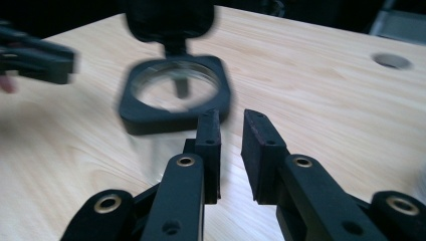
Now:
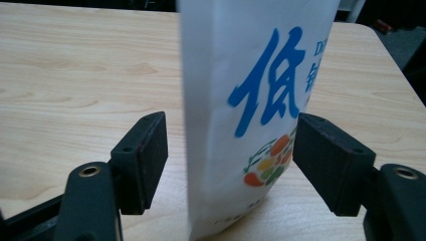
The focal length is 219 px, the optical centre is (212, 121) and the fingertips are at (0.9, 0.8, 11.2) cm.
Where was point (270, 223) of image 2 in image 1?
out of view
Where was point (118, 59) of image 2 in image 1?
[304, 60]
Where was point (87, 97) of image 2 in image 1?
[283, 83]
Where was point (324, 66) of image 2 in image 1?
out of view
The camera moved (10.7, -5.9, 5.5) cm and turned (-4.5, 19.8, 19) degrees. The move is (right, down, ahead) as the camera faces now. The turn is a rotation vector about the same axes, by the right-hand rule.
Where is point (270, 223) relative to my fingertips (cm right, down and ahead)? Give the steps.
In image 1: out of view, so can't triangulate
Depth: about 15.0 cm
Right of the camera: about 4.1 cm
Down from the camera: about 7.1 cm
Offset = (right, down, depth) - fingertips = (4.1, 7.1, 15.0) - (0.9, 0.8, 11.2) = (3.2, 6.3, 3.8) cm
Would closing now pinch that exact spot? no
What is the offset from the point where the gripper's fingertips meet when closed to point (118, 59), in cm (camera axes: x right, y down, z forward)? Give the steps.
In image 1: (304, 60)
Lens distortion: small
Without the rotation = (304, 60) rotated by (4.5, -19.8, -19) degrees = (200, 32)
Parallax in x = 200 - 118 = 82 px
Pixels from centre = 200 - 212 = -12 px
Depth = (focal length * move right - pixels from centre * move ahead) / parallax = (219 * 10.7 - (-12) * 5.5) / 82 = (2343.3 - (-66)) / 82 = 2409.3 / 82 = 29.4 cm
Right of the camera = (x - centre x) * depth / focal length = (118 - 212) * 29.4 / 219 = -12.6 cm
Down from the camera = (y - centre y) * depth / focal length = (59 - 121) * 29.4 / 219 = -8.3 cm
Offset = (right, down, depth) - fingertips = (-12.6, -8.3, 29.4) - (0.9, 0.8, 11.2) = (-13.5, -9.1, 18.2) cm
Would closing now pinch that exact spot? no
